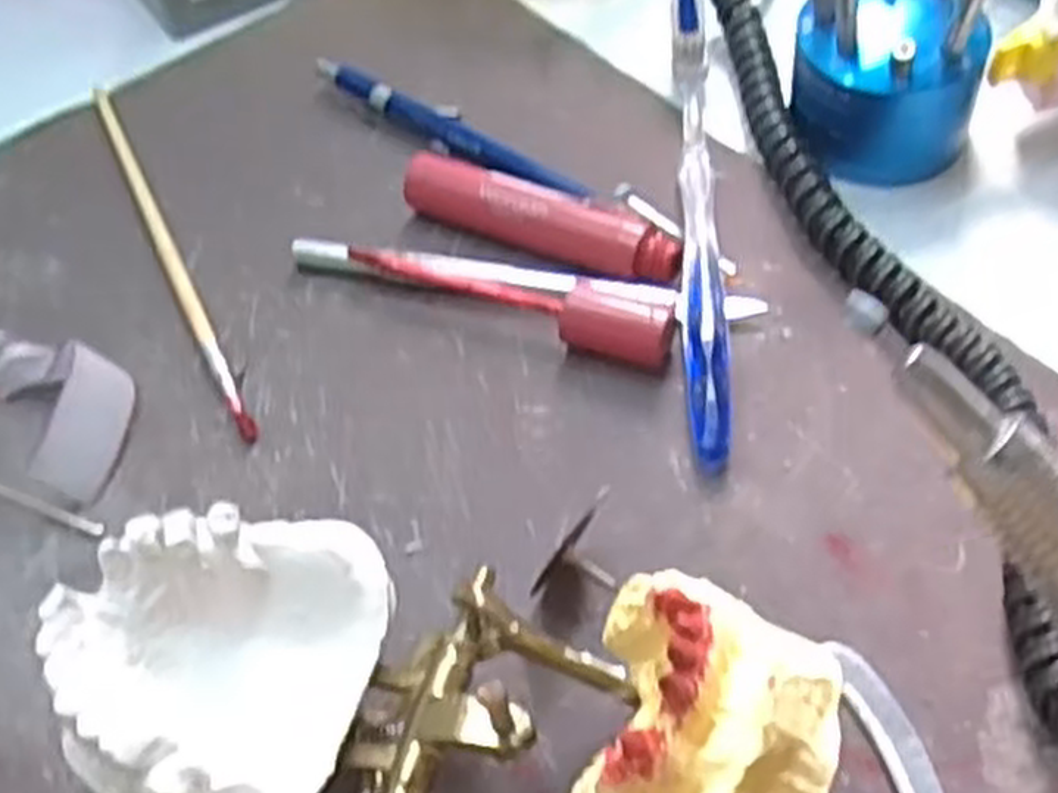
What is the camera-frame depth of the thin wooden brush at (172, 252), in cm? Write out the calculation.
Edge pixels: (94, 89), (252, 444)
Physical size across the line of sight ≈ 11.7 cm
Apparent size = √((252 - 94)² + (444 - 89)²) = 389 px
Focal length ≈ 1160 px
Distance from the camera = focal length × physical size / apparent size = 1160 × 11.7 / 389 = 34.9 cm
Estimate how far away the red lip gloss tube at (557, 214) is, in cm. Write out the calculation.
Edge pixels: (404, 179), (679, 266)
Physical size across the line of sight ≈ 8.6 cm
Apparent size = √((679 - 404)² + (266 - 179)²) = 288 px
Distance from the camera = focal length × physical size / apparent size = 1160 × 8.6 / 288 = 34.6 cm
